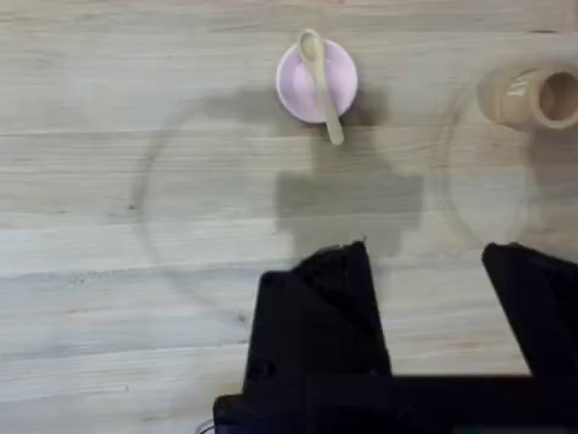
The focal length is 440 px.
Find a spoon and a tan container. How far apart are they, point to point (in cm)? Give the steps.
Spoon: at (310, 41), depth ≈ 41.2 cm
Tan container: at (531, 98), depth ≈ 40.4 cm
Gap in the image plane ≈ 21.2 cm
Depth gap = 41.2 - 40.4 = 0.8 cm
Straight-line distance = √(gap in the image plane² + depth gap²) = √(21.2² + 0.8²) = 21.2 cm
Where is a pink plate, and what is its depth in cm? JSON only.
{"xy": [296, 92], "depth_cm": 43.0}
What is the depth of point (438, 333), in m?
0.498
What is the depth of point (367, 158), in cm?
45.4
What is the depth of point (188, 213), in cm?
44.5
